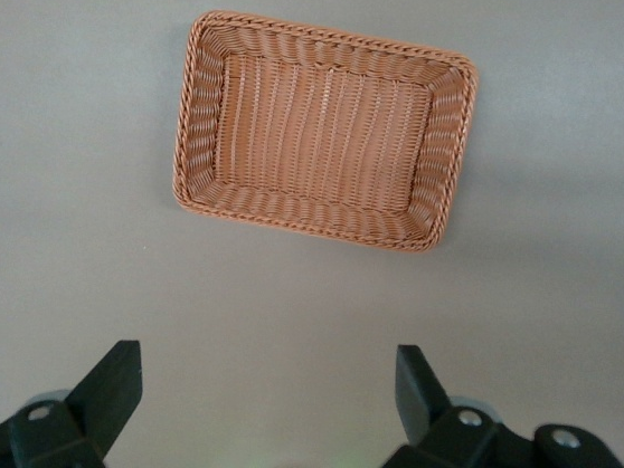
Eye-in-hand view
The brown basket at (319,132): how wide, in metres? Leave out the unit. 0.243
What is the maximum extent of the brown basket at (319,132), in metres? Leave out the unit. 0.342
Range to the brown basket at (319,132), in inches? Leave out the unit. 22.8
